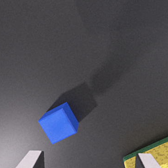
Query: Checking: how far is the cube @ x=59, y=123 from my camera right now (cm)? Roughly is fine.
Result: 14 centimetres
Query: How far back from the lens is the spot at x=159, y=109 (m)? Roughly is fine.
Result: 0.16 metres
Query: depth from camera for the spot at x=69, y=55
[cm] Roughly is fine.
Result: 16 centimetres
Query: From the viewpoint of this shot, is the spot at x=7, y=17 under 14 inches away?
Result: yes
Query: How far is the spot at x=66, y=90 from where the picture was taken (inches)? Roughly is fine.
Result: 6 inches
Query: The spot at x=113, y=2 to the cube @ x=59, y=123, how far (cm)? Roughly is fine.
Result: 11 centimetres
